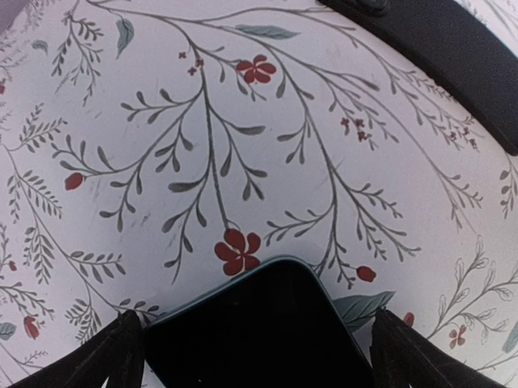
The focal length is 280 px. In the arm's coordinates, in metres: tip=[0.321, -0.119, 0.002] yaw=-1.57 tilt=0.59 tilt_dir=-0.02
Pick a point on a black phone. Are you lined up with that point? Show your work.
Black phone: pixel (269, 329)
Where the gripper would land: (257, 328)
Offset right in the image ≈ 0.004 m
Offset up in the image ≈ 0.000 m
Image right, in the arm's axes = (cos(yaw), sin(yaw)) = (cos(-1.57), sin(-1.57)) = (0.001, -1.000)
Image up, in the arm's axes = (-sin(yaw), cos(yaw)) = (1.000, 0.001)
Move = offset right × image right + offset up × image up = 0.004 × (0.001, -1.000) + 0.000 × (1.000, 0.001) = (0.000, -0.004) m
New position = tip + move = (0.321, -0.119) + (0.000, -0.004) = (0.321, -0.123) m
Length of the move = √(0.000² + (-0.004)²) = 0.004 m
Lined up (within 0.02 m)? 0.004 < 0.02, so yes
